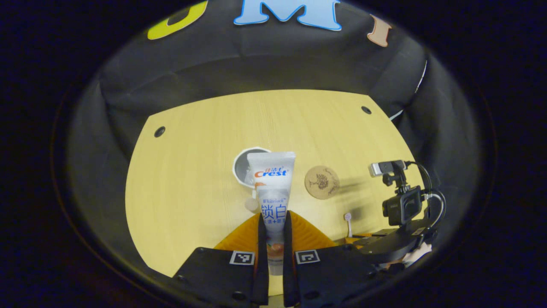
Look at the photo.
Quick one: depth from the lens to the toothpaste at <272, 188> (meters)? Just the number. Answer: 0.101
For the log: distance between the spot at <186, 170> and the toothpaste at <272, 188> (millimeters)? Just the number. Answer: 359
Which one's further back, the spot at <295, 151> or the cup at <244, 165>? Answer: spot at <295, 151>
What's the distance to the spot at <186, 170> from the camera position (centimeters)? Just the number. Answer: 34.5
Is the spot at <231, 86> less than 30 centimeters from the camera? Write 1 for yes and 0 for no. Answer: 0
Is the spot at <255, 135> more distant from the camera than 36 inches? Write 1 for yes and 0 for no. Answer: 0
